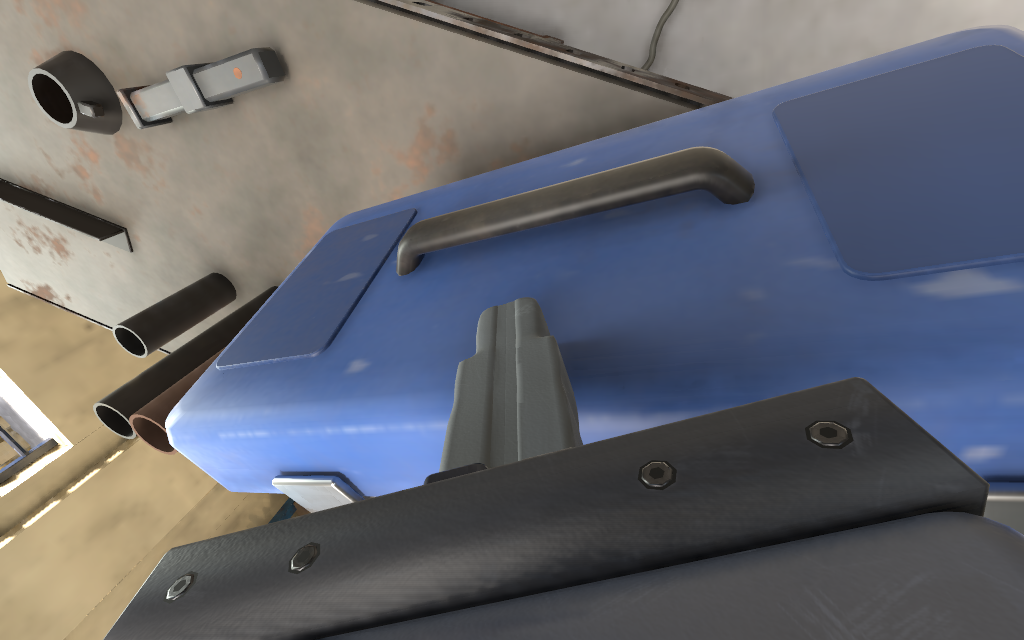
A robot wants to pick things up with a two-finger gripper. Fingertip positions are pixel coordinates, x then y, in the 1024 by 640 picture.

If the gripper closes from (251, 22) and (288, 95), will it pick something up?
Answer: No

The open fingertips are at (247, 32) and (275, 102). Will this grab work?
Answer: No

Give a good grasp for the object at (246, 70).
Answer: [[195, 53], [227, 117]]

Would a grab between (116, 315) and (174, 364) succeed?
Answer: No

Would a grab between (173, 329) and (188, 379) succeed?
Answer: No

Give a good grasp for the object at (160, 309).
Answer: [[132, 305], [173, 349]]

